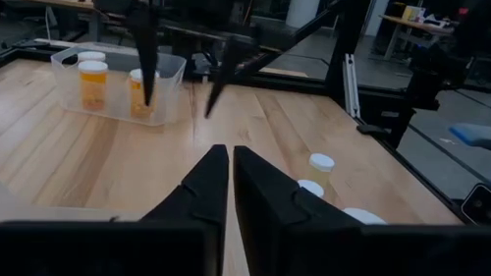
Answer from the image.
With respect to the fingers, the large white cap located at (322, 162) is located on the right.
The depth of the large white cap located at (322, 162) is 35.9 cm.
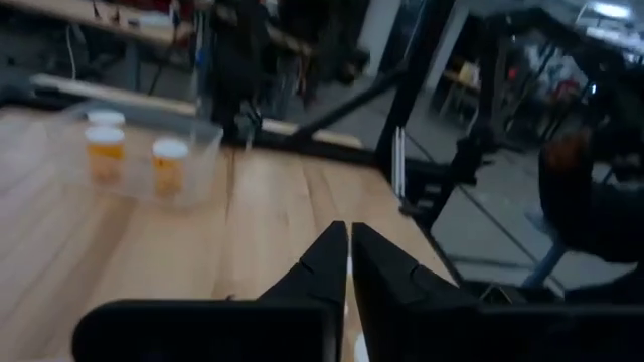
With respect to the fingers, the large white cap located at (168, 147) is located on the left.
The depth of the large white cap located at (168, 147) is 45.3 cm.
